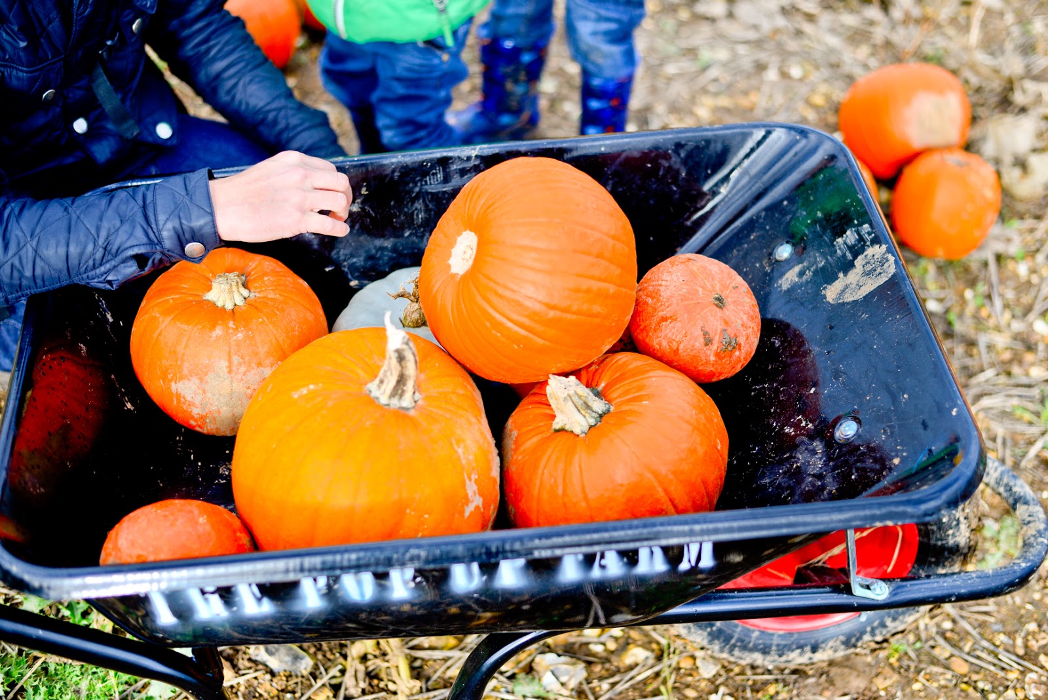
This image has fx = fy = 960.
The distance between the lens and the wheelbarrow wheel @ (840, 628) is 1002 mm.
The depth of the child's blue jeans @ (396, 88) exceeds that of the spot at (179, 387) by 398 mm.
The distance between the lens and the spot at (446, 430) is 793 mm.
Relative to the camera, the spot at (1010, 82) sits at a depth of 1627 mm.
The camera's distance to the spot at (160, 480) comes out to 942 mm.
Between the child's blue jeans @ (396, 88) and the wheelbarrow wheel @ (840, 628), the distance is 862 mm.
